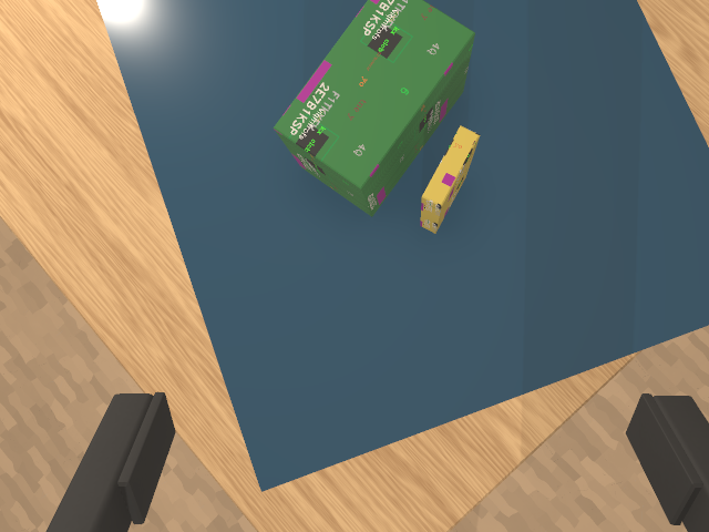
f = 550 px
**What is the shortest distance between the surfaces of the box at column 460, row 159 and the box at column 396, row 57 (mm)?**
27 millimeters.

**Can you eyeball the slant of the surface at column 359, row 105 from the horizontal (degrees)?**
0 deg.

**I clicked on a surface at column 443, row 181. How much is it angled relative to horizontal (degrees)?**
0 deg.

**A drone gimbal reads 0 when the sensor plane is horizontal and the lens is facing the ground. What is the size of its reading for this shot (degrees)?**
9 deg.

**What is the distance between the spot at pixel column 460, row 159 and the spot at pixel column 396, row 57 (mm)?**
77 millimeters.

